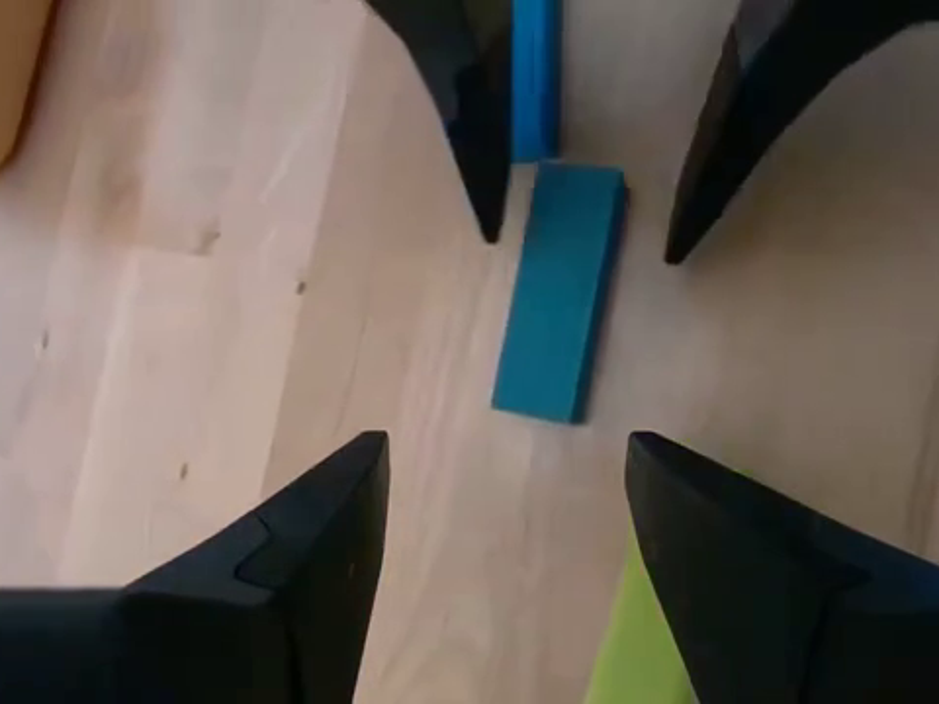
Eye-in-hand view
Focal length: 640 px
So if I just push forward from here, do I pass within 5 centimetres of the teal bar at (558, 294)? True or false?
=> true
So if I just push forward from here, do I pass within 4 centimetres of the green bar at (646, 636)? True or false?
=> false
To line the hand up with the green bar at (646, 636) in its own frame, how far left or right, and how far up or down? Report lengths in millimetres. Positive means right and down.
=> (41, 66)
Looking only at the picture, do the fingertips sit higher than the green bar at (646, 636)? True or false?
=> true
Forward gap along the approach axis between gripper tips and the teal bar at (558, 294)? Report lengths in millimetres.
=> 79
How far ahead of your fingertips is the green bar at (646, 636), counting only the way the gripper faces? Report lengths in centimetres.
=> 3.0
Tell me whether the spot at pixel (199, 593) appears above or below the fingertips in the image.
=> below
